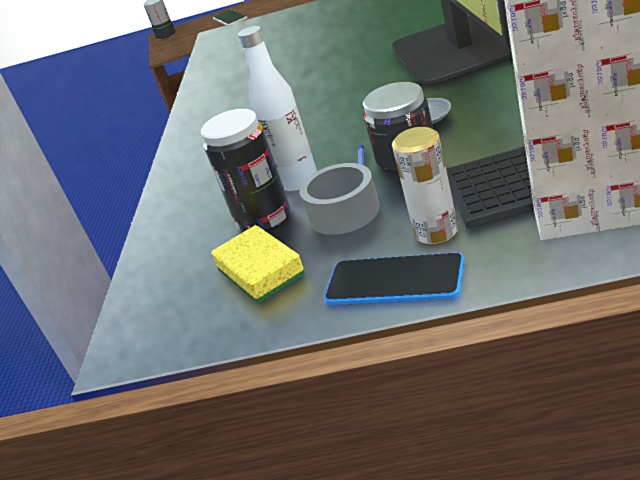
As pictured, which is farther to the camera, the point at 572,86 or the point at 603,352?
the point at 572,86

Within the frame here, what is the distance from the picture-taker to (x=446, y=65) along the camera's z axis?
1.304 meters

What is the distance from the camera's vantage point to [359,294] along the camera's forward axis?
87.5 cm

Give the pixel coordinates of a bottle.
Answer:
(277, 113)

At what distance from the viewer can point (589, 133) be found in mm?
797

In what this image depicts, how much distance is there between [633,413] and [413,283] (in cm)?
41.1

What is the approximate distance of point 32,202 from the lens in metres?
2.056

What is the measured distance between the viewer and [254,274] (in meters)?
0.923

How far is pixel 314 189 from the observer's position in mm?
1040

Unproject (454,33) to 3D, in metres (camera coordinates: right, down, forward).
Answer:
(0.230, -0.352, 1.335)

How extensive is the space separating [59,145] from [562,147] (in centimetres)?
368.3

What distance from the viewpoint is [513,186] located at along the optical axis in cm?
95.0

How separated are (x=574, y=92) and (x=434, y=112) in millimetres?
429

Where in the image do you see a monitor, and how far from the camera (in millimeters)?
(456, 43), 1343 millimeters

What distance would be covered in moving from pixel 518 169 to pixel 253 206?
1.120 feet

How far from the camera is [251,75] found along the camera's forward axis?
1044 millimetres

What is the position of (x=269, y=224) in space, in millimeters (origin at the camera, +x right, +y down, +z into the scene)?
(-67, -21, 1043)

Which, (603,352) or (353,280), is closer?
(603,352)

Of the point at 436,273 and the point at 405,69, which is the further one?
the point at 405,69
